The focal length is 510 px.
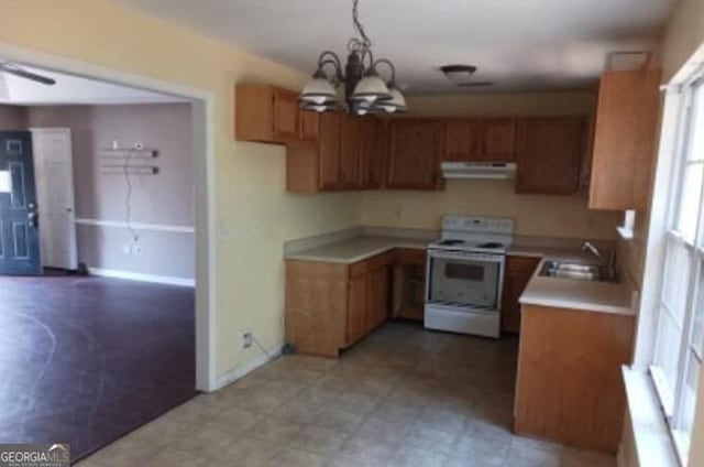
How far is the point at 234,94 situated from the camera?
3725 mm

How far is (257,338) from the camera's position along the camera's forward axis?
13.9 feet

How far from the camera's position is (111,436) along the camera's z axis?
3.03 meters

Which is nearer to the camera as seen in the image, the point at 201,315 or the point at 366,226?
the point at 201,315

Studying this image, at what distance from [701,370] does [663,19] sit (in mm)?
2042

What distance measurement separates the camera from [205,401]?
11.6 ft

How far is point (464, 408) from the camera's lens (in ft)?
11.6

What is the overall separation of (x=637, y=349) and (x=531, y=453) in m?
0.86

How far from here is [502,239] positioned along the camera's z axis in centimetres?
557

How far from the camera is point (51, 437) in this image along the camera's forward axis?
2.99 m

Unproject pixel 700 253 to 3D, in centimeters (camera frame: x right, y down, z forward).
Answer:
(132, 8, 196)

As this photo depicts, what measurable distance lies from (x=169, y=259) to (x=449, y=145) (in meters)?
4.03

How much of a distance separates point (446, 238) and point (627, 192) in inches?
117

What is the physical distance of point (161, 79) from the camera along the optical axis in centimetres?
307

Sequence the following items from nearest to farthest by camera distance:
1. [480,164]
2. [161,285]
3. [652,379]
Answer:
[652,379]
[480,164]
[161,285]

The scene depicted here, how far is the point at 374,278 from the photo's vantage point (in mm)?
5020

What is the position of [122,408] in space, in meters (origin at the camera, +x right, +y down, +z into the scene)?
(-1.52, 1.15, 3.40)

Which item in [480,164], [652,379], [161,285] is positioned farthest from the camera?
[161,285]

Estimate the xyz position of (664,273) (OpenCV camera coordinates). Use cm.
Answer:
(154, 20, 254)

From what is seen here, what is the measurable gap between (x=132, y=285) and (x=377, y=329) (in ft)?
11.7

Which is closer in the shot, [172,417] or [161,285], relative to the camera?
[172,417]

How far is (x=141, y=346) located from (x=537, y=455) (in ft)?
11.1

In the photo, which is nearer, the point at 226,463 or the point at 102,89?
the point at 226,463
